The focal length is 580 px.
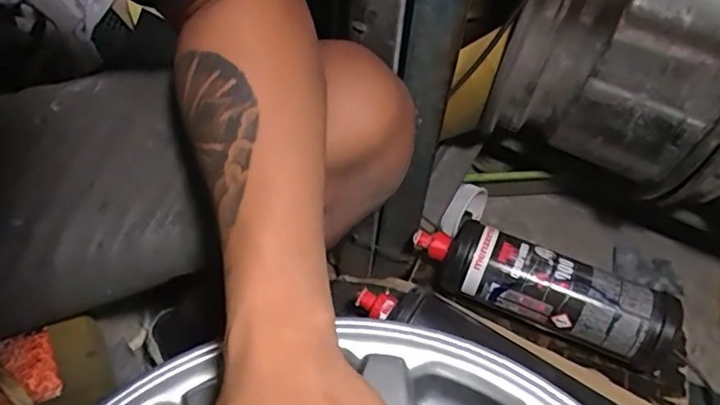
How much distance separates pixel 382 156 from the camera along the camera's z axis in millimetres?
401

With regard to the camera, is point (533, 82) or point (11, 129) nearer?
point (11, 129)

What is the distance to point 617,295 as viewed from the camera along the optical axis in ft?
1.904

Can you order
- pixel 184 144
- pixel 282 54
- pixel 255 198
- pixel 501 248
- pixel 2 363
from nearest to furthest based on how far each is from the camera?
pixel 255 198 < pixel 282 54 < pixel 184 144 < pixel 2 363 < pixel 501 248

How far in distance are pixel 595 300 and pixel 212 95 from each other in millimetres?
435

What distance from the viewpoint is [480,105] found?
69.3cm

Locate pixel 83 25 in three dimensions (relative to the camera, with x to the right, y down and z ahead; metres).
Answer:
(-0.436, -0.278, 0.920)

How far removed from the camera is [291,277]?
0.301m

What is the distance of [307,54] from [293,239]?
0.125 metres

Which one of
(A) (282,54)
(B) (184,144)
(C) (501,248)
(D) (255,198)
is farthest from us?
(C) (501,248)

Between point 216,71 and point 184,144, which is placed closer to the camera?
point 216,71

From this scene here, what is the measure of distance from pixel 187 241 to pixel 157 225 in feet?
0.088

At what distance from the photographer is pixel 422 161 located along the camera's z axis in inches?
22.27

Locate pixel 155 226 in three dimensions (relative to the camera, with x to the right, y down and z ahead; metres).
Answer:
(-0.150, 0.018, 0.429)

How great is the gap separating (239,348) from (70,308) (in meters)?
0.275

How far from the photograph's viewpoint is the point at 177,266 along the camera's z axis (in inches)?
18.52

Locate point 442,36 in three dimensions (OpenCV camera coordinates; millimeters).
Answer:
(65, -130, 458)

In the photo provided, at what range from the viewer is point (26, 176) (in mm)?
424

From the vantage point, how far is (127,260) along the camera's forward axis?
1.470ft

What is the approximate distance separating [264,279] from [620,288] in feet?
1.390

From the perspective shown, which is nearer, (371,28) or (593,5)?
(371,28)

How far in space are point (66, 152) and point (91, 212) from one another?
4.8cm

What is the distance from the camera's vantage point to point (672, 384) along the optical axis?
0.614 m
